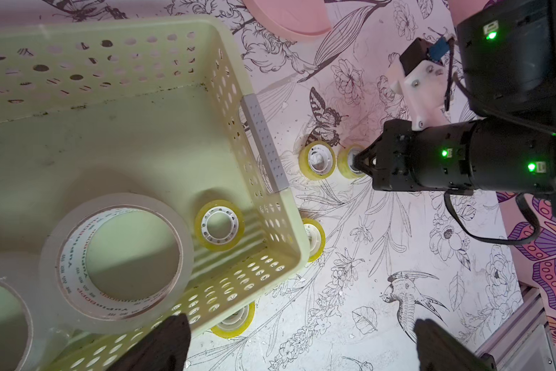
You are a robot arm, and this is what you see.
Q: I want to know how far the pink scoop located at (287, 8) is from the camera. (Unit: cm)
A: Roughly 31.5 cm.
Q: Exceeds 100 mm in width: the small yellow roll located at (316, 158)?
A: Nope.
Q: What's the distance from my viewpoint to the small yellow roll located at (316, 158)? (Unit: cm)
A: Roughly 31.9 cm.
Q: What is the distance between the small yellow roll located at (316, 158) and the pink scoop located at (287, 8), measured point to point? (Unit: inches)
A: Looks like 7.4 in.
